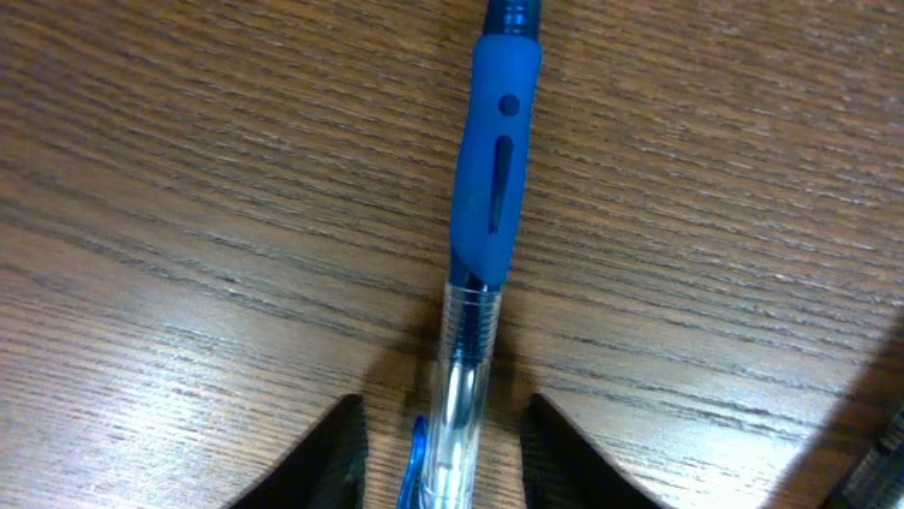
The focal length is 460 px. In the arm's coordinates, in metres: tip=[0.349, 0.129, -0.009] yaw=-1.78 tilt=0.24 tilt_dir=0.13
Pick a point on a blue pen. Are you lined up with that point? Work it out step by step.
Blue pen: at (490, 170)
Spot straight below the gripper: (448, 418)
Error right in the picture ≈ 0.008 m
Error up in the picture ≈ 0.051 m
Picture right, in the arm's axes = (cos(yaw), sin(yaw)) = (cos(-1.78), sin(-1.78)) = (-0.208, -0.978)
Picture up, in the arm's axes = (-sin(yaw), cos(yaw)) = (0.978, -0.208)
Move = error right × picture right + error up × picture up = 0.008 × (-0.208, -0.978) + 0.051 × (0.978, -0.208) = (0.048, -0.018) m
Goal = tip + move = (0.349, 0.129) + (0.048, -0.018) = (0.397, 0.111) m
Distance to move = √(0.048² + (-0.018)²) = 0.051 m
Lined up (within 0.02 m)? 0.051 ≥ 0.02, so no
